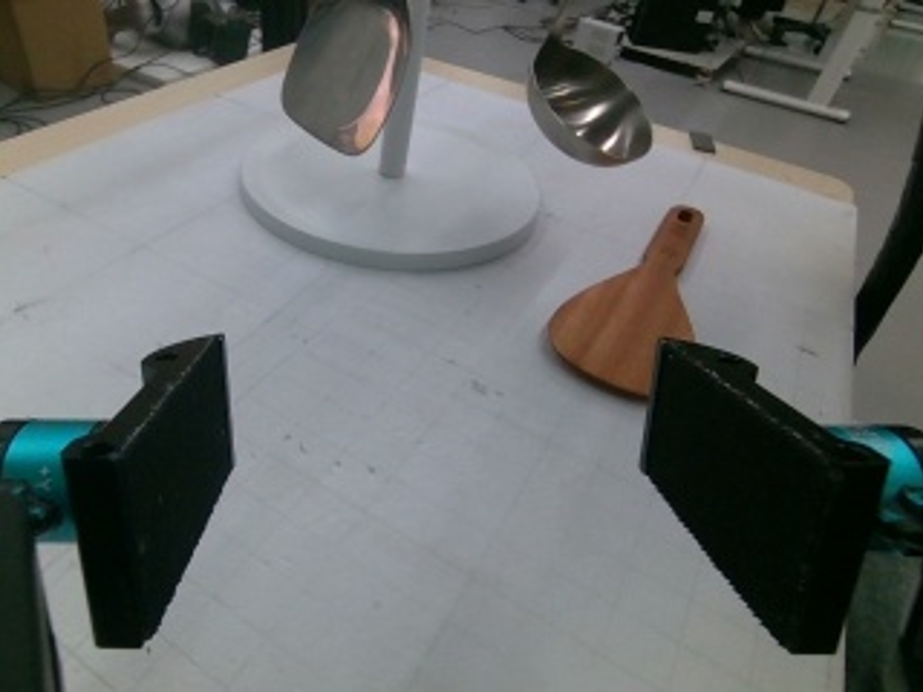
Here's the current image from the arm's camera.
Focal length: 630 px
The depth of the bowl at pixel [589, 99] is 292 mm.
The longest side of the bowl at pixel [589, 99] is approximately 69 mm.
